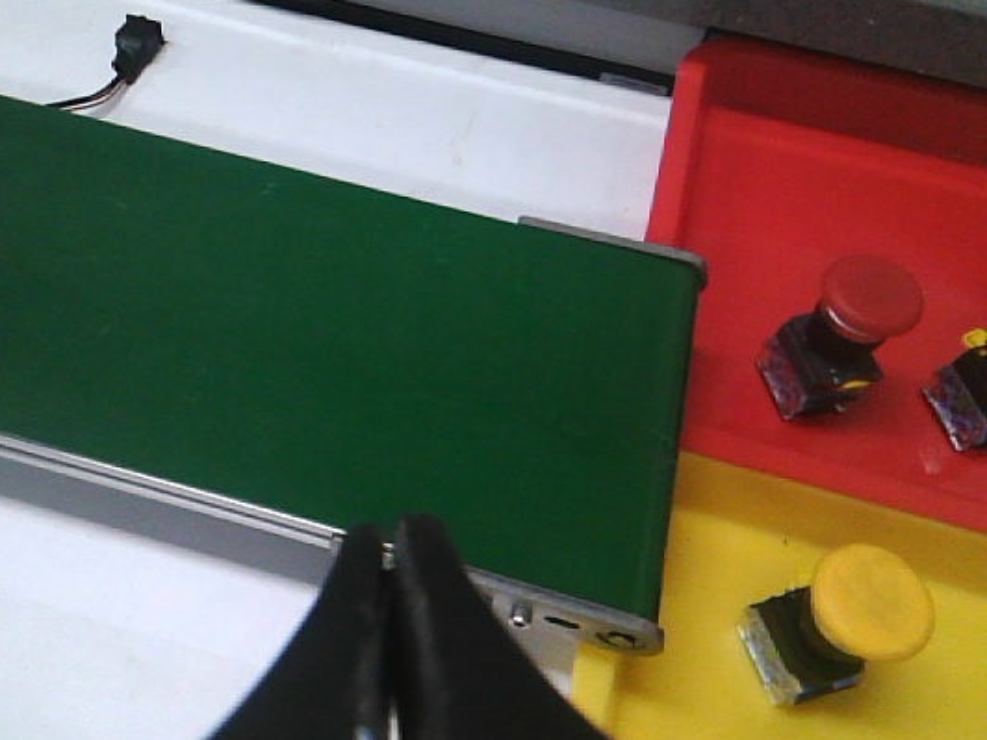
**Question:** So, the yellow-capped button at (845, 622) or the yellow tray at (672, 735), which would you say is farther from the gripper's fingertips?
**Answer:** yellow tray

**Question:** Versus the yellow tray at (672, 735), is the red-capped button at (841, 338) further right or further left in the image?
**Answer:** right

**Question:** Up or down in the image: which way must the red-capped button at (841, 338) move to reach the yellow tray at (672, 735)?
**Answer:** down

